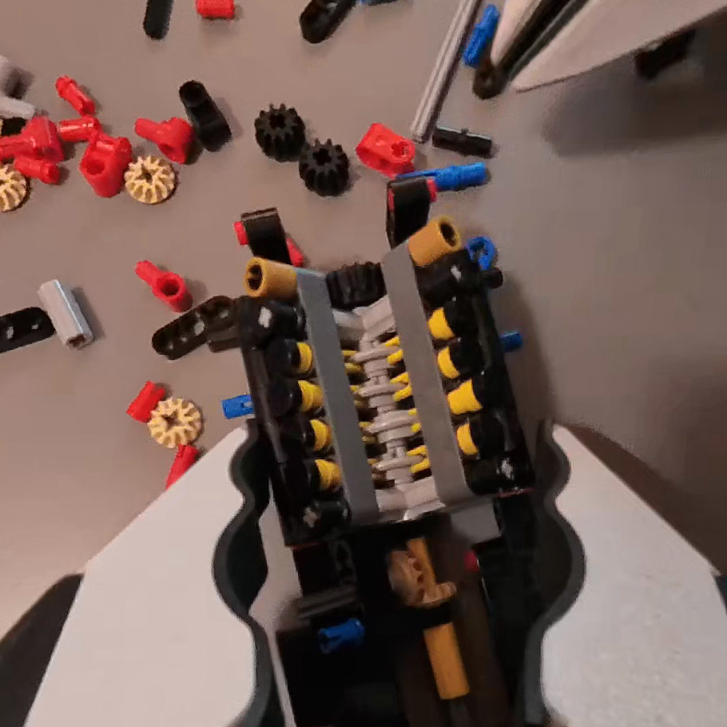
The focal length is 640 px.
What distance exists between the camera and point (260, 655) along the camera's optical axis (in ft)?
0.240

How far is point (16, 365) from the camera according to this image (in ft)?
0.572

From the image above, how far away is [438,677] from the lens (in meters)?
0.129

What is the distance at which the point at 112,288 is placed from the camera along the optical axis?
0.593 feet

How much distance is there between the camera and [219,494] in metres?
0.107

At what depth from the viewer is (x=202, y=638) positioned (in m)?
0.076

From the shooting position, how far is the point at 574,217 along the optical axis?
0.600 feet

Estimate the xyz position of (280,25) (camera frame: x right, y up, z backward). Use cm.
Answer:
(-2.3, 9.0, -20.6)

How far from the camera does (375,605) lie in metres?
0.130

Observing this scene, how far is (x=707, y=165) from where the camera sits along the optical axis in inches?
7.34
